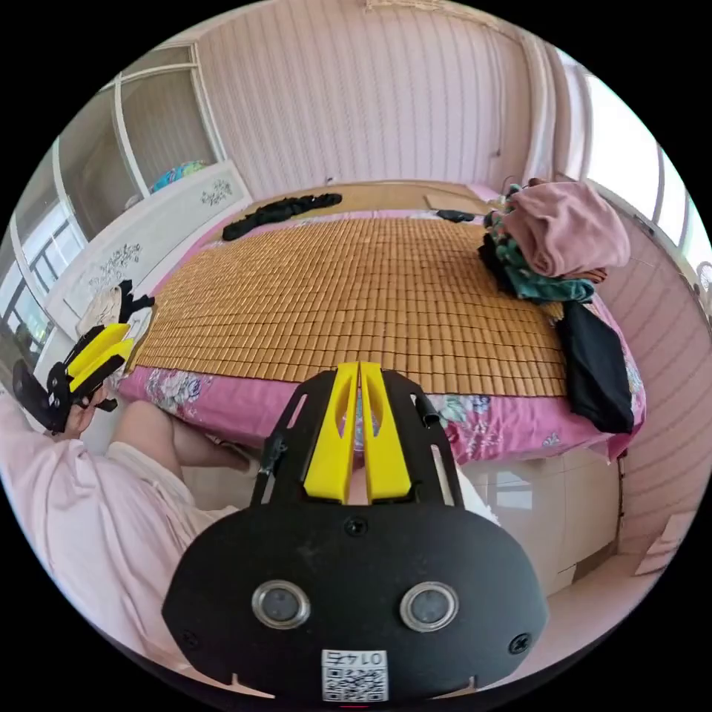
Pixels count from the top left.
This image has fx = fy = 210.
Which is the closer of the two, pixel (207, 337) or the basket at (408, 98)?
I don't see any basket in this image.
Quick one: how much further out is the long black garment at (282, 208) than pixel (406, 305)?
Just about 51.6 cm.
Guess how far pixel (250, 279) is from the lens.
Estimated at 63.8 cm.
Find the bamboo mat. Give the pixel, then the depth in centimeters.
(357, 297), 49.7 cm
